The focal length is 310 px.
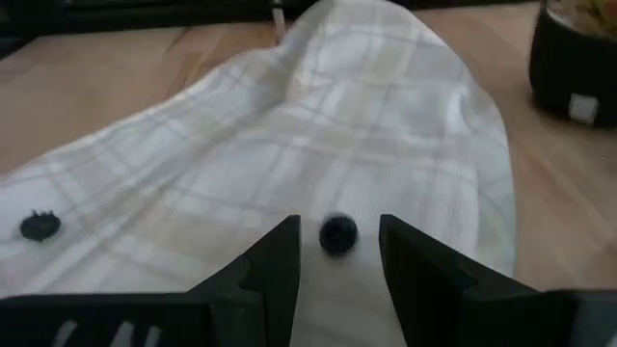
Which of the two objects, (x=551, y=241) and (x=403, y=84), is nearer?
(x=551, y=241)

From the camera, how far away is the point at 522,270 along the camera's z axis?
0.444 ft

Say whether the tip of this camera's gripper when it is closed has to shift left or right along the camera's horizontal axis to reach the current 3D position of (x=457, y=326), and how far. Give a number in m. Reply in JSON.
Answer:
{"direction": "right", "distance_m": 0.017}

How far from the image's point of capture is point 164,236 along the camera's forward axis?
0.137 metres

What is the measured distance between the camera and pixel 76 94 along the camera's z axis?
278 mm

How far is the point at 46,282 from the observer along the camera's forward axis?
0.129 meters

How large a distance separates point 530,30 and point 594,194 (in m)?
0.245

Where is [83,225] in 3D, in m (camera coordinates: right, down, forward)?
(-0.120, 0.026, 0.161)

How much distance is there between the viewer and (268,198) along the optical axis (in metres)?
0.143

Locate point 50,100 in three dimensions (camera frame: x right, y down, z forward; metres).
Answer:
(-0.232, -0.064, 0.273)

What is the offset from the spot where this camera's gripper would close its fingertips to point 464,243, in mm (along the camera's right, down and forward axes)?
(44, 7, 4)

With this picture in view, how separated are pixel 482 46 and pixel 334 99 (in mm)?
201

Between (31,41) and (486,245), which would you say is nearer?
(486,245)

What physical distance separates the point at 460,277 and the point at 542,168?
157 mm

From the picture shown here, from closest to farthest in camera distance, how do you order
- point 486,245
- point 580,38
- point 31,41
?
point 486,245 → point 580,38 → point 31,41

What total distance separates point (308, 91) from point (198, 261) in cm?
12.6

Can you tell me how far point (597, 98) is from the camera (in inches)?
7.26

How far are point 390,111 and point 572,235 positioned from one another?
0.109m

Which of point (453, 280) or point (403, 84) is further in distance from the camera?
point (403, 84)

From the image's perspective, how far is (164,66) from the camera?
0.311 m

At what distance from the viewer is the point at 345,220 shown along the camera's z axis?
0.392 ft

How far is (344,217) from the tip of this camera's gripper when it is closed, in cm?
1.3

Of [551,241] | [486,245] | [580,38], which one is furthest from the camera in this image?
[580,38]

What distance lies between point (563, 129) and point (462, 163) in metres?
0.117

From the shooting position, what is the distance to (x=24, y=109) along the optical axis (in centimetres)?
26.3

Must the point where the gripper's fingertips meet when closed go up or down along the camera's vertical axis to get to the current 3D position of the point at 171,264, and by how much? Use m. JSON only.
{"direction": "down", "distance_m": 0.018}

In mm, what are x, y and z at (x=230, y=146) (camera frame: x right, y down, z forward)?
(-46, -15, 171)
